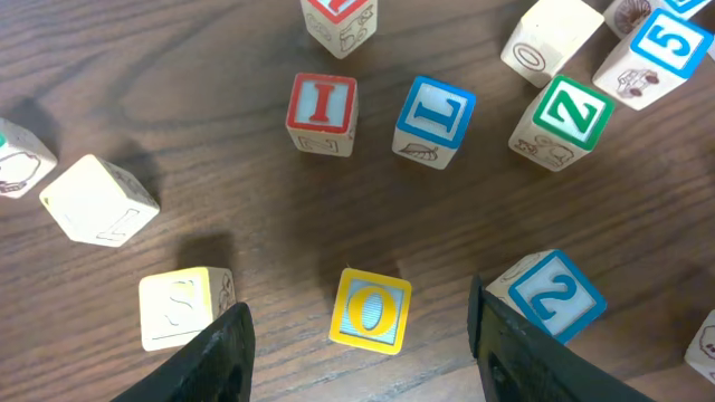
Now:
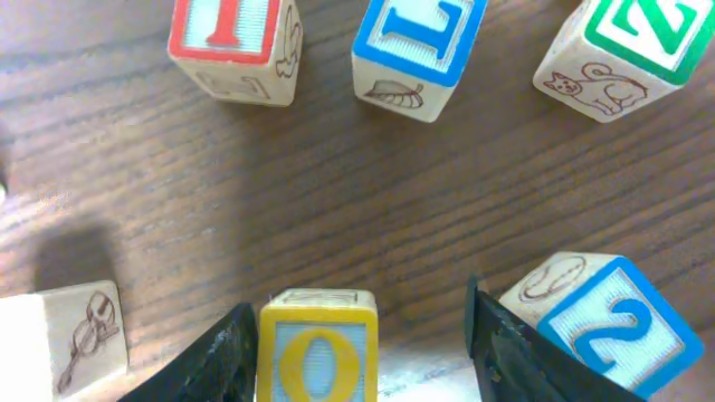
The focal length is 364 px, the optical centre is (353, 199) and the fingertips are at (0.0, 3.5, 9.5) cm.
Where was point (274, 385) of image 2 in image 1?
[344, 317]
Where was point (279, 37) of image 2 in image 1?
[352, 117]
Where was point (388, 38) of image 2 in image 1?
[417, 119]
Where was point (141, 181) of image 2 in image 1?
[249, 204]
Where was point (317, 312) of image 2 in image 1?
[376, 277]
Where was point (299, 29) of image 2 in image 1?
[357, 110]
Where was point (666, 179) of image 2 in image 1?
[596, 209]
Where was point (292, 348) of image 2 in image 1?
[358, 296]
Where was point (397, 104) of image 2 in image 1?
[420, 157]
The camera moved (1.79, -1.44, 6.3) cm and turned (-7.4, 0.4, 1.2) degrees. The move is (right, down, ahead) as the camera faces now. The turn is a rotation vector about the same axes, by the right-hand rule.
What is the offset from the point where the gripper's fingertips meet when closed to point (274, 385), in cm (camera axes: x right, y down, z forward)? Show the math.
Match in image 1: (344, 317)
Lens distortion: small
Corrected for the turn = (344, 317) rotated by (7.4, -0.4, -1.2) degrees = (344, 267)
Parallax in y = 267 − 385 = -118 px
Pixels from centre = 267 − 199 = 68 px
Depth = (focal length × move down − pixels from centre × move ahead) / parallax = (364 × (-1.44) − 68 × 6.3) / (-118) = (-524.16 − 428.4) / (-118) = -952.56 / (-118) = 8.1 cm
Right of the camera = (x − centre x) × depth / focal length = (274 − 353) × 8.1 / 364 = -1.8 cm
Down from the camera = (y − centre y) × depth / focal length = (385 − 199) × 8.1 / 364 = 4.1 cm
From the fingertips = (right, down, depth) − fingertips = (-1.8, 4.1, 8.1) − (0.0, 3.5, 9.5) = (-1.8, 0.6, -1.4) cm
Between the fingers? yes
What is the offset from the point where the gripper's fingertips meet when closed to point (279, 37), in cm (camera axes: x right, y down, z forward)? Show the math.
Match in image 1: (352, 117)
Lens distortion: small
Corrected for the turn = (352, 117) rotated by (7.4, -0.4, -1.2) degrees = (347, 66)
Parallax in x = 347 − 279 = 68 px
Pixels from centre = 347 − 353 = -6 px
Depth = (focal length × move right − pixels from centre × move ahead) / parallax = (364 × 1.79 − (-6) × 6.3) / 68 = (651.56 − (-37.8)) / 68 = 689.36 / 68 = 10.1 cm
Right of the camera = (x − centre x) × depth / focal length = (279 − 353) × 10.1 / 364 = -2.1 cm
Down from the camera = (y − centre y) × depth / focal length = (37 − 199) × 10.1 / 364 = -4.5 cm
From the fingertips = (right, down, depth) − fingertips = (-2.1, -4.5, 10.1) − (0.0, 3.5, 9.5) = (-2.1, -8.0, 0.6) cm
Between the fingers? no
